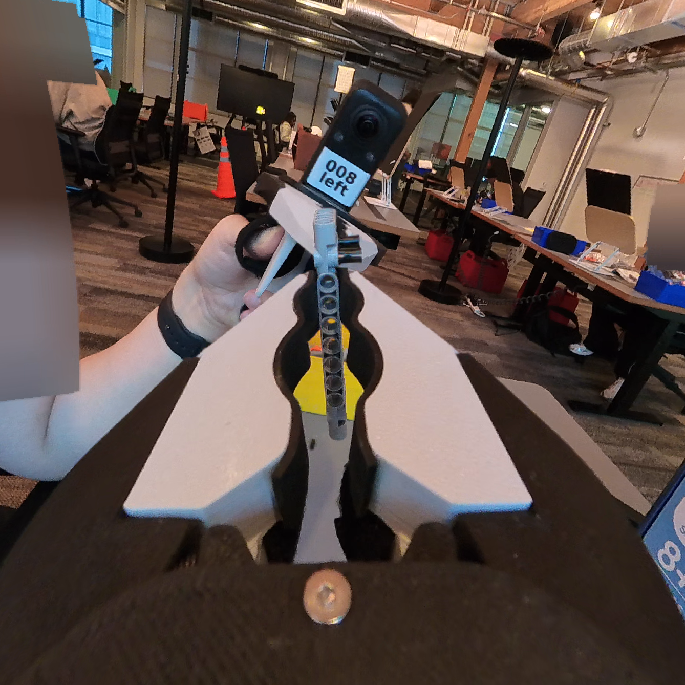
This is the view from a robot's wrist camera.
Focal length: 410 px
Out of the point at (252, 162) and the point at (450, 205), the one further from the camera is the point at (450, 205).
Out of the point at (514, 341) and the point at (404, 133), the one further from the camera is the point at (514, 341).
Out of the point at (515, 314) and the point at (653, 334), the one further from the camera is the point at (515, 314).
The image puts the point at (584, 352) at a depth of 9 feet.
